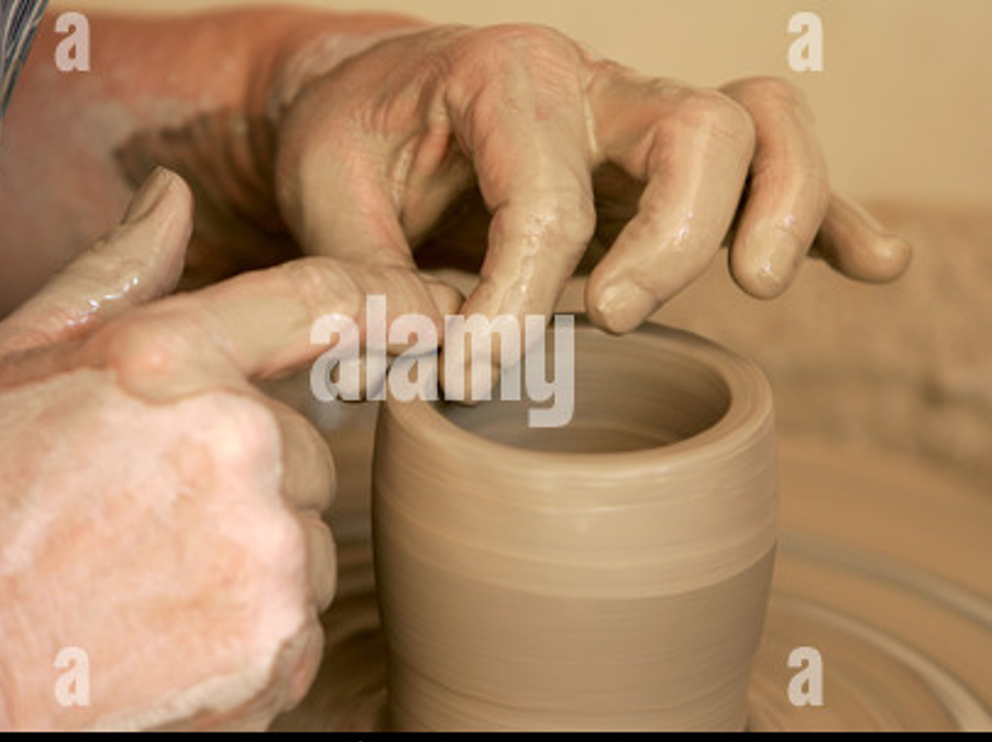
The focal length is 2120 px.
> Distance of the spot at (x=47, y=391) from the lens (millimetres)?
476 millimetres
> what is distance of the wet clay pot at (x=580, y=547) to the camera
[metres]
0.485 metres
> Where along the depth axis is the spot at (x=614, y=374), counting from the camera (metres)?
0.559 metres
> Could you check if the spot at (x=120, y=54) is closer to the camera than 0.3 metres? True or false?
false
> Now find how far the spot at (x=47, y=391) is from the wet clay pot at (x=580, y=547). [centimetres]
12.6 centimetres
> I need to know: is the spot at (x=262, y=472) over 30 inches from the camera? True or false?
false
